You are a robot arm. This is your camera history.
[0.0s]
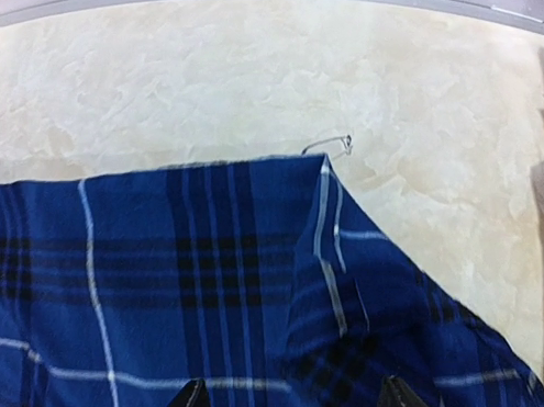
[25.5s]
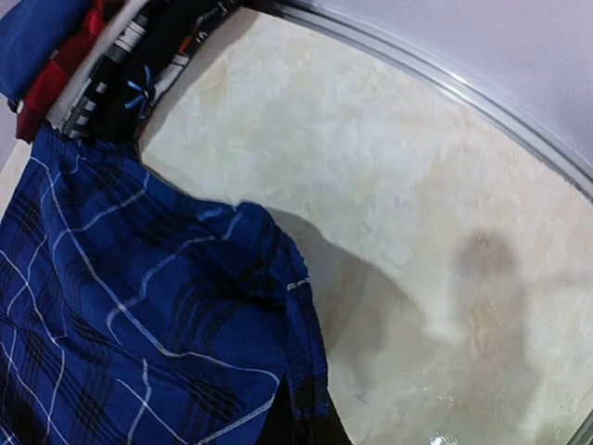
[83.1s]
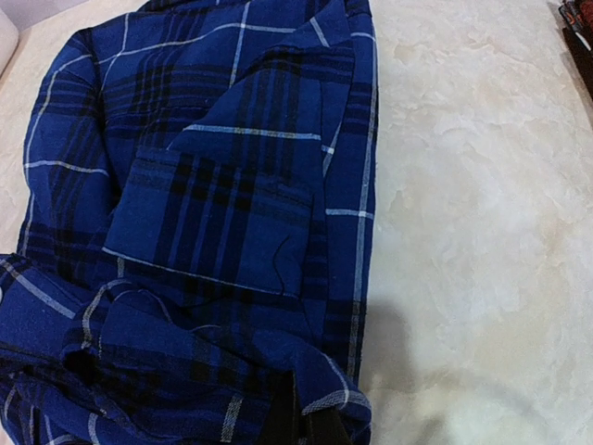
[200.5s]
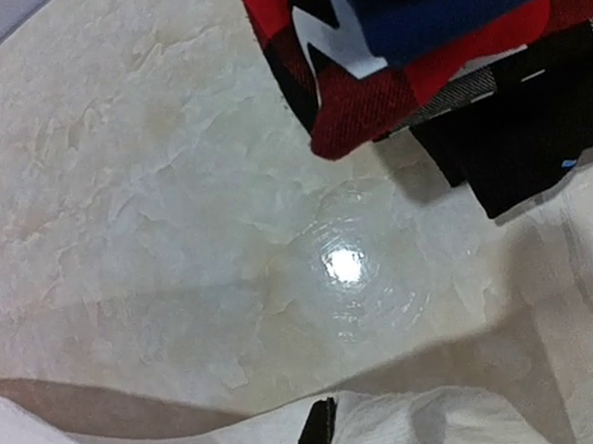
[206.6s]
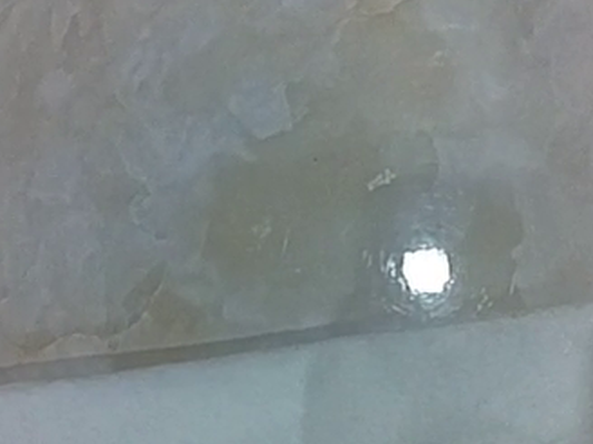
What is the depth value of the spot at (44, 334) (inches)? roughly 7.0 inches
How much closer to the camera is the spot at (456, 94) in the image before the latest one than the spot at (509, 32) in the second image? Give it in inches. 1.5 inches
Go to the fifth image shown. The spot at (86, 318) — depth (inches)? roughly 6.8 inches
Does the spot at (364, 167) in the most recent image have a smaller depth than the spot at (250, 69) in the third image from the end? yep
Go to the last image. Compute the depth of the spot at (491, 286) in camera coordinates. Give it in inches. roughly 5.1 inches
